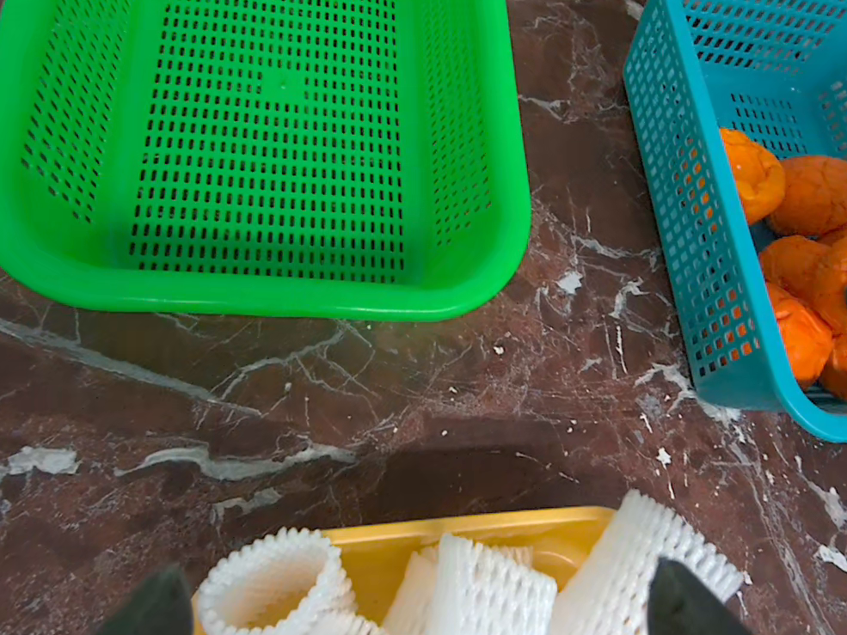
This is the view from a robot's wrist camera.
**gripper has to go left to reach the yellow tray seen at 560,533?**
No

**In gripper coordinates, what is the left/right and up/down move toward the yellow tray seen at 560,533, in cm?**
8 cm right / 16 cm down

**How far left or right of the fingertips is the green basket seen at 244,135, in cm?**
12 cm left

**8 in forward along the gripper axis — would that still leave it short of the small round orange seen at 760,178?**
Yes

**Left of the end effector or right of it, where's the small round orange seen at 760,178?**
Right

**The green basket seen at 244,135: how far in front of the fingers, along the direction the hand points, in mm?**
324 mm

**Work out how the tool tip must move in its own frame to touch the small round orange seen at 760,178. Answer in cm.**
25 cm right / 5 cm down / 35 cm forward

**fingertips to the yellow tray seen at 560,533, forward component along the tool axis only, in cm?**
15 cm

